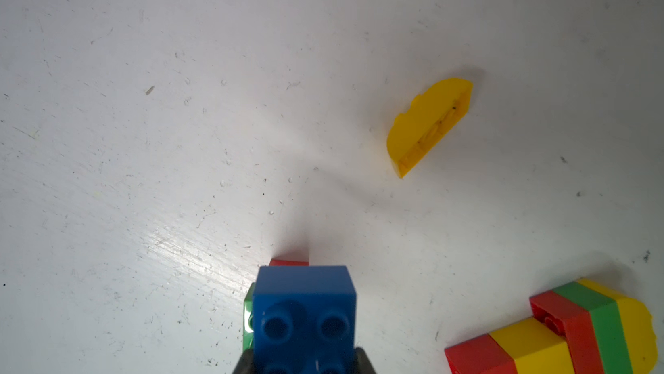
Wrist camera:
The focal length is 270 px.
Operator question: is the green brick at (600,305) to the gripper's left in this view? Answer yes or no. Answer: No
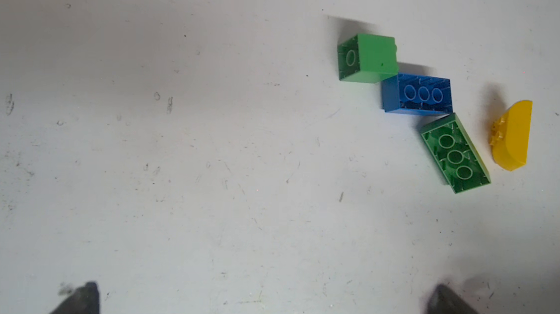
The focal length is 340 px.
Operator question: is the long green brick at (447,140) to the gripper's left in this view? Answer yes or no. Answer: No
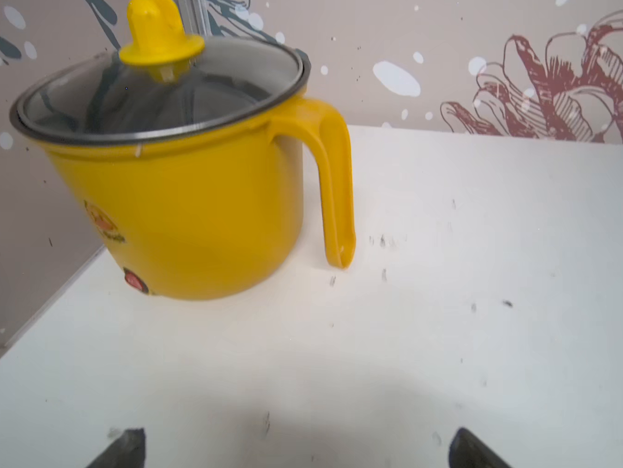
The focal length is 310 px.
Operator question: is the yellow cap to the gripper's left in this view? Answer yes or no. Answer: Yes
